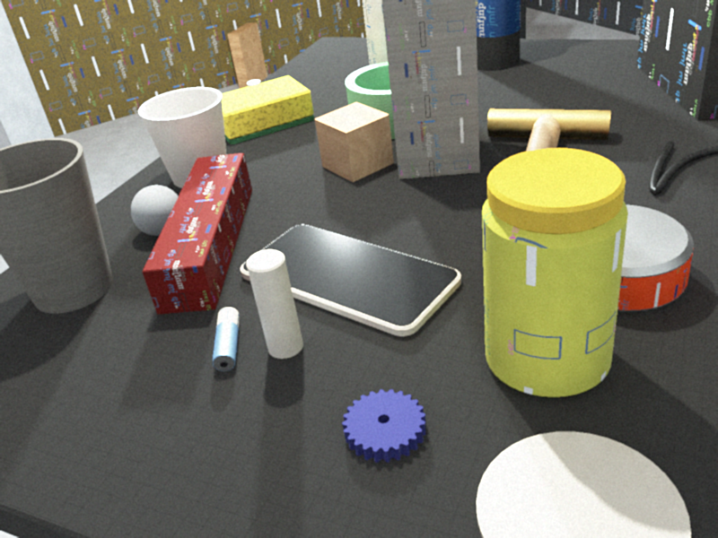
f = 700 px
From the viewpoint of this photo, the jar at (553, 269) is 34.2 centimetres away.
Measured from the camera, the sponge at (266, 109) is 74.3 centimetres away.
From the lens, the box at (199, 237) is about 51.6 centimetres away.
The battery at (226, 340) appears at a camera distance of 45.3 centimetres.
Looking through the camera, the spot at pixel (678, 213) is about 53.6 centimetres away.
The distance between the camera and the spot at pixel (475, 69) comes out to 57.5 centimetres.
